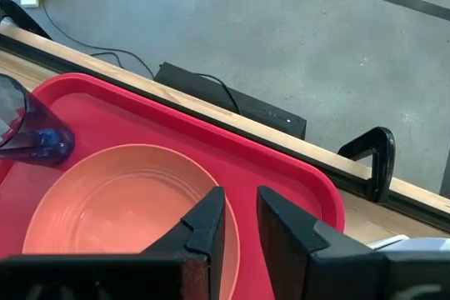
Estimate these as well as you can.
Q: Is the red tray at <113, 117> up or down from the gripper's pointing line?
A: down
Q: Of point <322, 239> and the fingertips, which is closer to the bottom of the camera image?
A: point <322, 239>
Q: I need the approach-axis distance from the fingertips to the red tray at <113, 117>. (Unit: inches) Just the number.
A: 11.2
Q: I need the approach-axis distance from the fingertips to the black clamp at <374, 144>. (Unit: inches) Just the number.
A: 9.3
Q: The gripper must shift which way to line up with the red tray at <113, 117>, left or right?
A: left
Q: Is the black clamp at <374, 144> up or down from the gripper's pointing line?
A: down
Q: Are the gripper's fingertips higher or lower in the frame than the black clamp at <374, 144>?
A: lower
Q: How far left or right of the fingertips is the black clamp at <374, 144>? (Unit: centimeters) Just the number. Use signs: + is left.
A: -19.4
